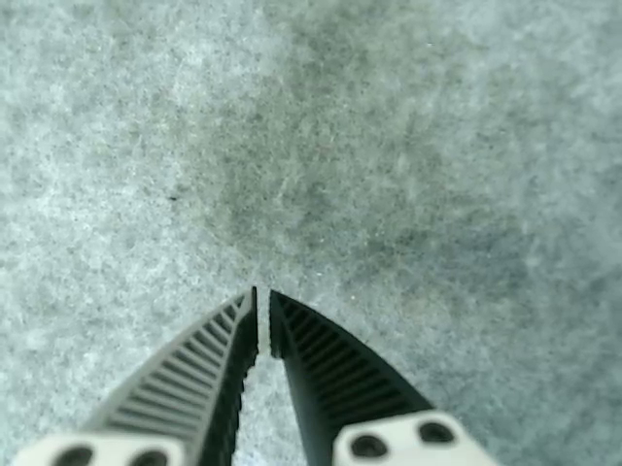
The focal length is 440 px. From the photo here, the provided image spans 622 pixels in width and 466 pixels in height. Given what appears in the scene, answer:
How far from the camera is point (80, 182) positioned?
135 millimetres

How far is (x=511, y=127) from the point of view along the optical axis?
0.372 ft

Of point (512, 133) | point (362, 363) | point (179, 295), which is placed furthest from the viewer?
point (179, 295)

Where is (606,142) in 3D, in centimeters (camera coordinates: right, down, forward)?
(7.7, -2.2, 11.1)

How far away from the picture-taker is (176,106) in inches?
4.96

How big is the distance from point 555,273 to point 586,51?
5.6 cm

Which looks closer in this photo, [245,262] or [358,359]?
[358,359]

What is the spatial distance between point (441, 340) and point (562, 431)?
4.2 cm

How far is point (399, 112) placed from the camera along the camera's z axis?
0.117 metres

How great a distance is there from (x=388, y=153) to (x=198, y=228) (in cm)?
5.9

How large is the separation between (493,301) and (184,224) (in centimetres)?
9.1

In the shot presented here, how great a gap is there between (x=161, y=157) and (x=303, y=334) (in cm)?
6.7

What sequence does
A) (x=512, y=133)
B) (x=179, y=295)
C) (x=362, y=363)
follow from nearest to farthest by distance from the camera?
(x=362, y=363) → (x=512, y=133) → (x=179, y=295)

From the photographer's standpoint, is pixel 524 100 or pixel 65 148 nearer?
pixel 524 100

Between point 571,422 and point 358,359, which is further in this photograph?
point 571,422

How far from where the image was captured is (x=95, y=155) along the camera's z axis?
13.2 cm

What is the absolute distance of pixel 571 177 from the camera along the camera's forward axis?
113mm

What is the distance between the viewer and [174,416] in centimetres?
7.8

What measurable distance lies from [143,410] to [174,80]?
0.087 meters

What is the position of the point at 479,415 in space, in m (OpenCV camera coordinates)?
(0.052, 0.054, 0.128)

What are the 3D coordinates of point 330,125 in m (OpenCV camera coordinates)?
(0.008, -0.028, 0.120)

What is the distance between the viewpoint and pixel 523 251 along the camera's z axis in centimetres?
11.8

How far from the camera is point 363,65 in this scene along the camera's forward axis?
0.381 ft
